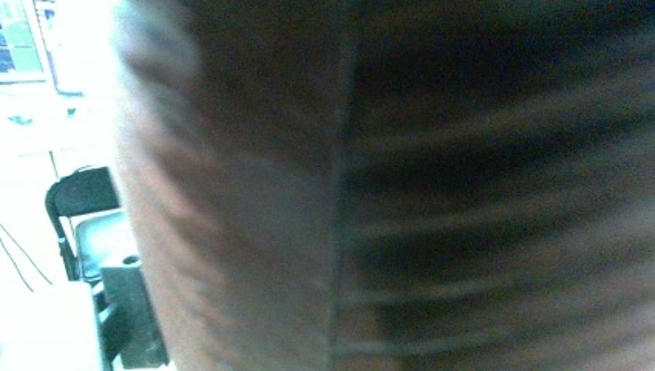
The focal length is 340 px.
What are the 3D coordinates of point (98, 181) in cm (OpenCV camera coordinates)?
(-61.2, -0.9, 89.1)

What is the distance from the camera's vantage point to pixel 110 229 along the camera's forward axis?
1.184m

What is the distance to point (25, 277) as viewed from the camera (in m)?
1.219

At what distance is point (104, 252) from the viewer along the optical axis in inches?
42.27

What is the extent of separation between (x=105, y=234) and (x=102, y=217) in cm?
13.4

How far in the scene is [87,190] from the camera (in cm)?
89.7

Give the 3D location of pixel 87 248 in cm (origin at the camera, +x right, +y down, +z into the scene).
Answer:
(-78.0, 20.7, 108.3)

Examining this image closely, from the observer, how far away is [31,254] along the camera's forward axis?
123.1cm

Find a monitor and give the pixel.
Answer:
[16,42]

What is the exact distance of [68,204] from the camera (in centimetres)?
90.1

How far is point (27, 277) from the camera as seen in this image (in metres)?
1.222

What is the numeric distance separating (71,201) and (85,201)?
31mm

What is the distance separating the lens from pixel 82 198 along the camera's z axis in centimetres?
90.6
